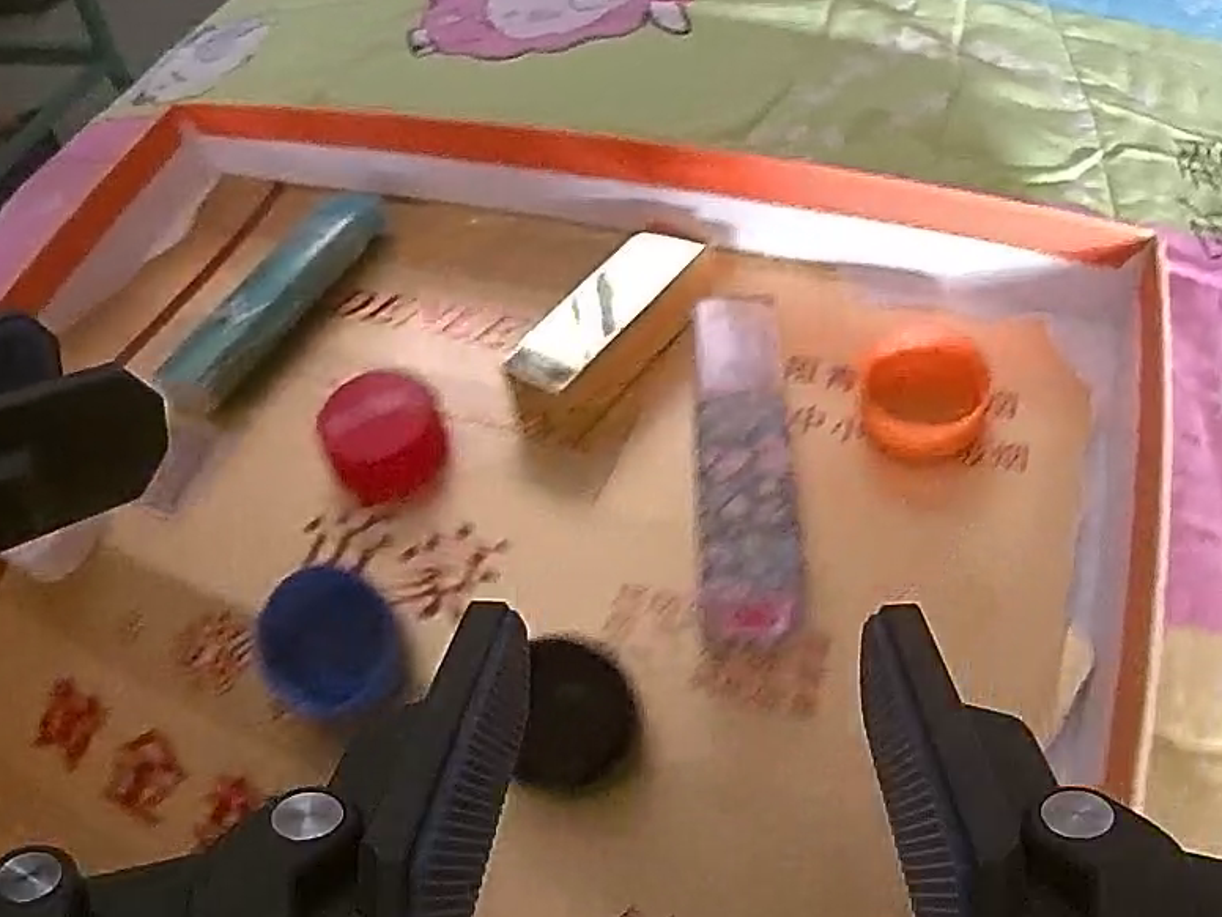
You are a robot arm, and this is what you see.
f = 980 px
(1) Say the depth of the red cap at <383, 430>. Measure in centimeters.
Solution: Roughly 21 cm from the viewpoint.
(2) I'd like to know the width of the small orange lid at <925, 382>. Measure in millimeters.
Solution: My estimate is 29 mm.
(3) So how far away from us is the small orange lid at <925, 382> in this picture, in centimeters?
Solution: Estimated at 22 cm.
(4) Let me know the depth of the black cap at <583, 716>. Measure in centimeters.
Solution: Close to 16 cm.
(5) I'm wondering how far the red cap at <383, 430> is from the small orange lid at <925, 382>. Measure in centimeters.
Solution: 12 cm or so.
